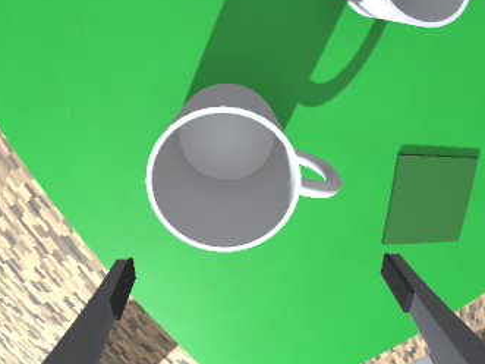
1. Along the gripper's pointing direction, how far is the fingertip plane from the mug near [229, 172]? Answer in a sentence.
Measured along the approach axis, the fingertips are short of the mug near [229, 172] by 0.176 m.
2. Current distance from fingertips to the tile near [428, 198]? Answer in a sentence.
The distance from the fingertips to the tile near [428, 198] is 0.248 m.
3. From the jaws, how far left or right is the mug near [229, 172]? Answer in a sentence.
The side offset from the fingertips to the mug near [229, 172] works out to 0.012 m to the left.
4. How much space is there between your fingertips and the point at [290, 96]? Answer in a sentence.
The point at [290, 96] lies roughly 0.186 m from the fingertips.
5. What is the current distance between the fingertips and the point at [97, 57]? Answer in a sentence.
From the end effector fingertips to the point at [97, 57] it is 0.225 m.
